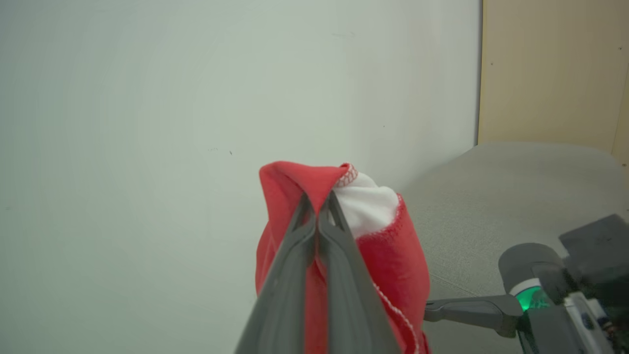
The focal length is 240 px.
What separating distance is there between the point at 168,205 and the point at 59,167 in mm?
184

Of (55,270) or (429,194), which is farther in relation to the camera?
(429,194)

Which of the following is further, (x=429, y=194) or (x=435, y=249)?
(x=429, y=194)

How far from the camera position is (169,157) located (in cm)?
48.1

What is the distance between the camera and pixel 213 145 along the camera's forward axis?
1.746ft

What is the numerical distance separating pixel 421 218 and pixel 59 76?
2.630 ft

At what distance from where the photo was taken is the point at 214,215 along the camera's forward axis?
56.1 centimetres

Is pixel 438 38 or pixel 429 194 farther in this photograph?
pixel 438 38

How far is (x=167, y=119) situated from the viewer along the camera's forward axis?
1.528 feet

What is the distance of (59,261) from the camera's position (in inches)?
15.50

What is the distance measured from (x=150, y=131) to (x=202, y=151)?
10.4cm

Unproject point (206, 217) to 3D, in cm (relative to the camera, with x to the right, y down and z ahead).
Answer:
(-25.5, 6.8, 55.0)

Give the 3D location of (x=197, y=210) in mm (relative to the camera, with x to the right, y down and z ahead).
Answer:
(-269, 51, 534)

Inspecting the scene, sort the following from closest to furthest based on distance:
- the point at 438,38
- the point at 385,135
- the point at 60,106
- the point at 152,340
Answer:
the point at 60,106 < the point at 152,340 < the point at 385,135 < the point at 438,38

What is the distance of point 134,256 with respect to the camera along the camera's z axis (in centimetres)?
46.9

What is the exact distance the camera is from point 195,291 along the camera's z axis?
0.56 m

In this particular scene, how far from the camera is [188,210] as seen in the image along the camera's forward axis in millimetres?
522

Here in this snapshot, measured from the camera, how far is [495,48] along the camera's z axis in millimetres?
967

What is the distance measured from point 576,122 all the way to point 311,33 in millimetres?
1002

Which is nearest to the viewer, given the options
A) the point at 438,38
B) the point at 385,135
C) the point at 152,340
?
the point at 152,340

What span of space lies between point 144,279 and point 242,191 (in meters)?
0.28

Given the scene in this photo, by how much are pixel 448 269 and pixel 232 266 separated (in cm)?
50.5

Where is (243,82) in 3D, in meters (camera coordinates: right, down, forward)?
(-0.169, -0.246, 0.550)
